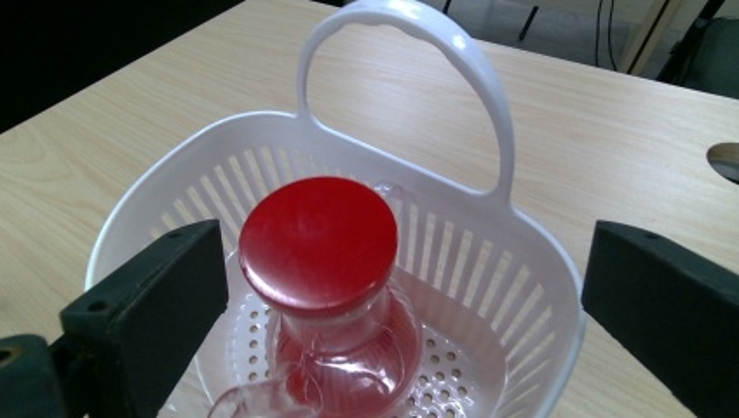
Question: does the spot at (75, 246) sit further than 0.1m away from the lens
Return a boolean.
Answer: True

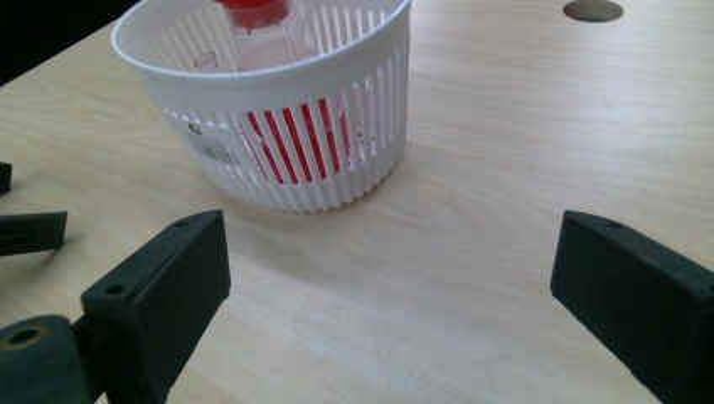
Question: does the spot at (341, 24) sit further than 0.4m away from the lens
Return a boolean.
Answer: False

